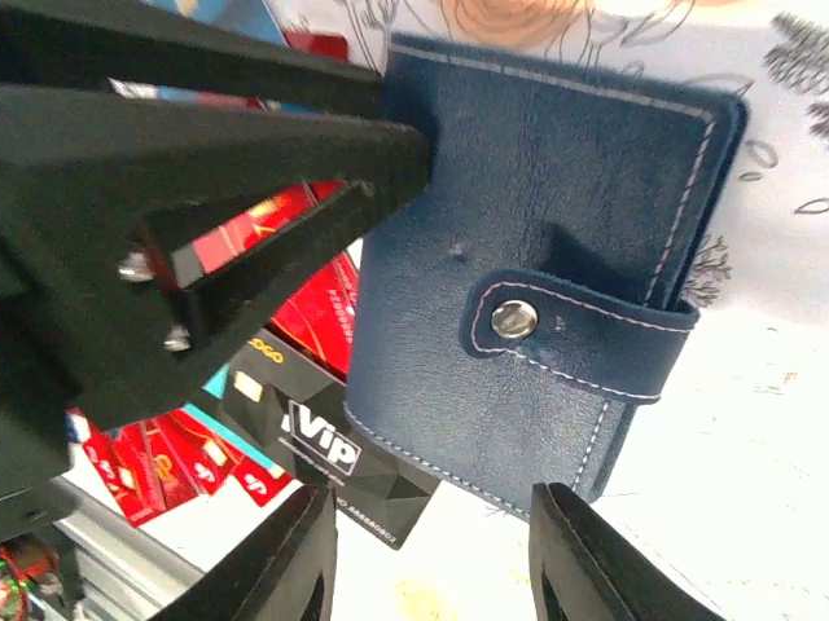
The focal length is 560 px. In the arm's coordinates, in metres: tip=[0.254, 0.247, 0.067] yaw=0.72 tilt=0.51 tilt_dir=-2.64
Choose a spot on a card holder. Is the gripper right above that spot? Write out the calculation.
Card holder: pixel (549, 194)
Spot straight below the gripper: (531, 403)
Offset right in the image ~ 0.003 m
Offset up in the image ~ 0.049 m
Image right, in the arm's axes = (cos(yaw), sin(yaw)) = (cos(0.72), sin(0.72)) = (0.752, 0.659)
Image up, in the arm's axes = (-sin(yaw), cos(yaw)) = (-0.659, 0.752)
Move = offset right * image right + offset up * image up = 0.003 * (0.752, 0.659) + 0.049 * (-0.659, 0.752) = (-0.030, 0.039) m
New position = tip + move = (0.254, 0.247) + (-0.030, 0.039) = (0.224, 0.286) m
Length of the move = sqrt((-0.030)**2 + 0.039**2) = 0.049 m
Lined up (within 0.02 m)? 0.049 >= 0.02, so no
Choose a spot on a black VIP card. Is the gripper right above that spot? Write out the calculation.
Black VIP card: pixel (330, 453)
Spot straight below the gripper: (531, 403)
Offset right in the image ~ -0.076 m
Offset up in the image ~ -0.046 m
Image right, in the arm's axes = (cos(yaw), sin(yaw)) = (cos(0.72), sin(0.72)) = (0.752, 0.659)
Image up, in the arm's axes = (-sin(yaw), cos(yaw)) = (-0.659, 0.752)
Move = offset right * image right + offset up * image up = -0.076 * (0.752, 0.659) + (-0.046) * (-0.659, 0.752) = (-0.027, -0.085) m
New position = tip + move = (0.254, 0.247) + (-0.027, -0.085) = (0.227, 0.162) m
Length of the move = sqrt((-0.027)**2 + (-0.085)**2) = 0.089 m
Lined up (within 0.02 m)? 0.089 >= 0.02, so no
